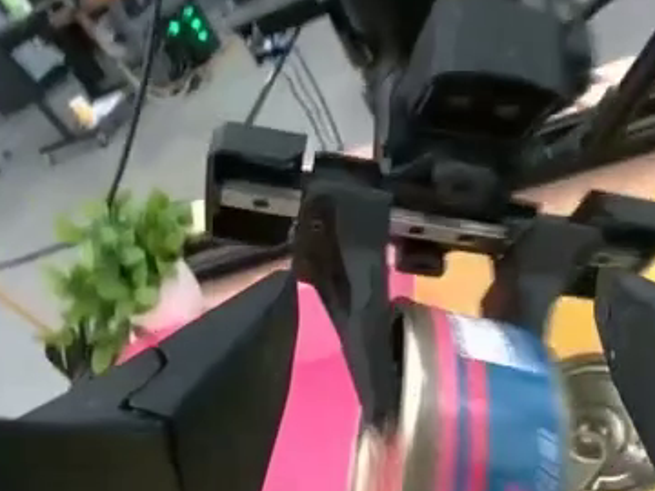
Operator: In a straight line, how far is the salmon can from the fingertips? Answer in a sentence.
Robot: From the fingertips, the distance to the salmon can comes to 5.7 cm.
